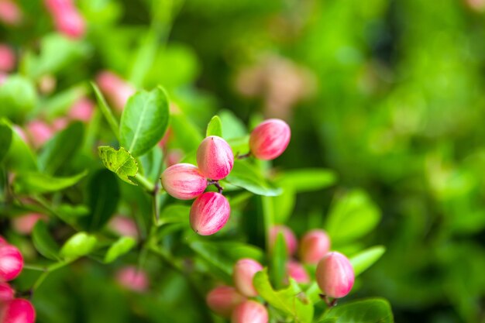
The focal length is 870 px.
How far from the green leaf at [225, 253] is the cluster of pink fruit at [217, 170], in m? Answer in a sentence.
It comes to 0.066 meters.

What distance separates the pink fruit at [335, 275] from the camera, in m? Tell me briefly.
Estimated at 0.380 meters.

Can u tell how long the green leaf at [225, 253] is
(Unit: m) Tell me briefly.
Around 0.035 meters, longest side.

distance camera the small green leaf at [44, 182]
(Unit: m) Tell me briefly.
Somewhere near 0.401 meters.

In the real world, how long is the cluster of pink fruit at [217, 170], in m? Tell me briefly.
0.053 meters or so.

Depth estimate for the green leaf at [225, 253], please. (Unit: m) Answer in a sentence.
It's 0.412 meters away.

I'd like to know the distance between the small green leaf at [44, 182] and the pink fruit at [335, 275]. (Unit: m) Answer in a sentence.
It comes to 0.139 meters.

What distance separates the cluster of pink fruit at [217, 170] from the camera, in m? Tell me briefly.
Depth: 0.359 meters.

